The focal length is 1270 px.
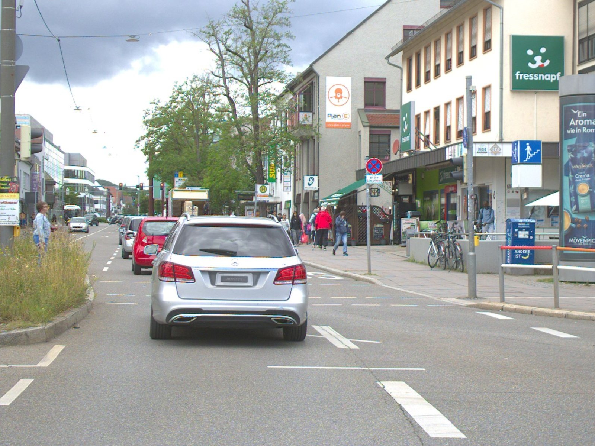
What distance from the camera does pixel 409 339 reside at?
15.1 m

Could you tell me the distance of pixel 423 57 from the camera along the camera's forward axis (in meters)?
61.9

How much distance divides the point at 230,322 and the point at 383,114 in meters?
61.5

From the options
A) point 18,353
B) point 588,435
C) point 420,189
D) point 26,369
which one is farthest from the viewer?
point 420,189

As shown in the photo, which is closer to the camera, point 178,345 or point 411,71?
point 178,345

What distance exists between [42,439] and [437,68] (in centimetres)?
5240

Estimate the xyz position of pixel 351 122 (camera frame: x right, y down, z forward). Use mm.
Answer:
(3218, -5895, 75183)

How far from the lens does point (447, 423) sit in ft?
29.1

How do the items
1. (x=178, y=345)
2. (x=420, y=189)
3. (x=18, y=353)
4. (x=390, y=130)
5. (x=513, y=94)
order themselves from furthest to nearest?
1. (x=390, y=130)
2. (x=420, y=189)
3. (x=513, y=94)
4. (x=178, y=345)
5. (x=18, y=353)

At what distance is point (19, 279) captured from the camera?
16.2 meters

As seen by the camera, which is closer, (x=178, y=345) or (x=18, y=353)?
(x=18, y=353)

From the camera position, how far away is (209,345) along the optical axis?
14.1 meters

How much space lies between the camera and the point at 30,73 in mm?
22502

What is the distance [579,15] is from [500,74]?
12.0 feet

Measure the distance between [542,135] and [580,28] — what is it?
4.14 m

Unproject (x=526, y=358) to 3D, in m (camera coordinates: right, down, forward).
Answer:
(2.40, 1.40, 13.33)

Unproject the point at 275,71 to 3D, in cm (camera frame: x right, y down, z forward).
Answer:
(-135, -902, 7648)

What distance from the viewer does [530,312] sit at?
20.0 m

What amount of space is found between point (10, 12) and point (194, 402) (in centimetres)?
1385

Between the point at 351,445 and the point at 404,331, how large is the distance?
849 cm

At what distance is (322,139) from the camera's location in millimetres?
78983

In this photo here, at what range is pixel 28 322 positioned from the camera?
14112mm

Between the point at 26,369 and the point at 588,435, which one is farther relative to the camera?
the point at 26,369
